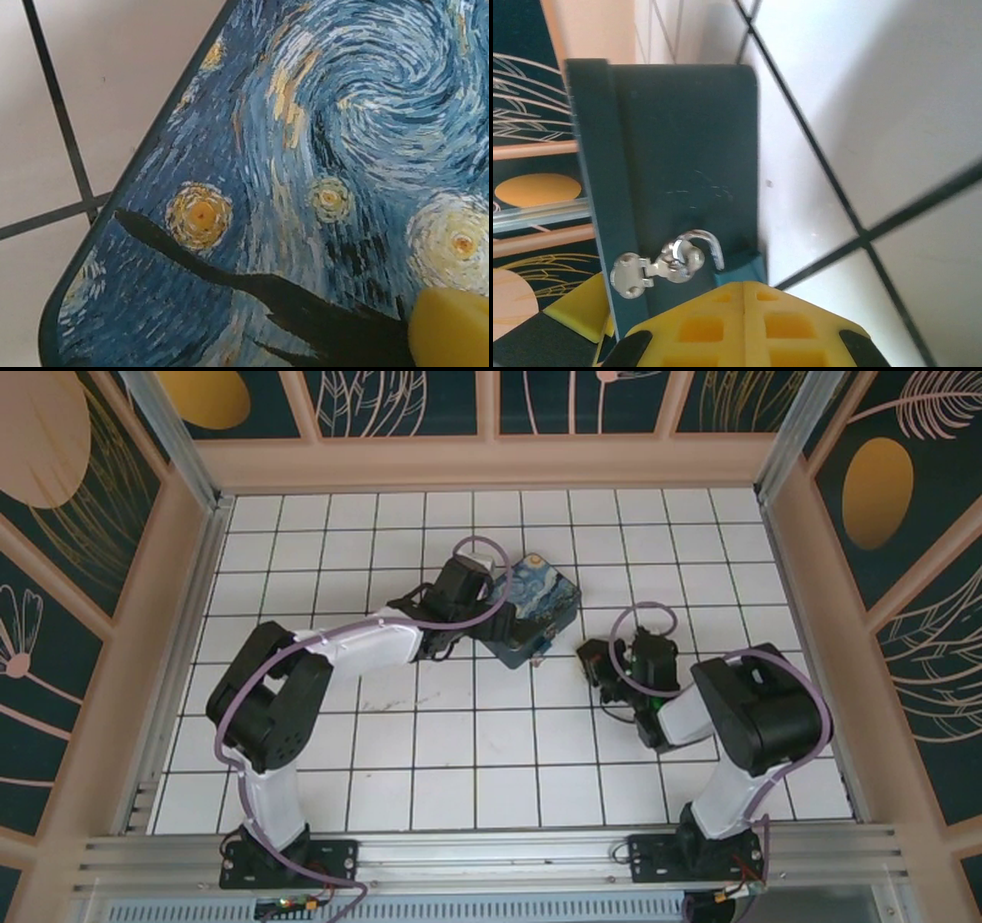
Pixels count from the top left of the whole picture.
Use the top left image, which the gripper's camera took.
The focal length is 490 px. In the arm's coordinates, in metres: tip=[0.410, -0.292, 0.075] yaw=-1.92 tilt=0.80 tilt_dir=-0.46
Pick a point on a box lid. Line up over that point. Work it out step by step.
Box lid: at (375, 109)
Where the gripper would land: (196, 312)
Gap right in the image ≈ 0.037 m
Gap up in the image ≈ 0.041 m
Image right, in the arm's axes = (cos(yaw), sin(yaw)) = (cos(-1.92), sin(-1.92)) = (-0.342, -0.940)
Image up, in the arm's axes = (-sin(yaw), cos(yaw)) = (0.940, -0.342)
Move = gap right × image right + gap up × image up = 0.037 × (-0.342, -0.940) + 0.041 × (0.940, -0.342) = (0.026, -0.049) m
Goal = tip + move = (0.410, -0.292) + (0.026, -0.049) = (0.436, -0.341) m
Length of the move = √(0.026² + (-0.049)²) = 0.055 m
Lined up before the move (within 0.02 m)? 0.055 ≥ 0.02, so no
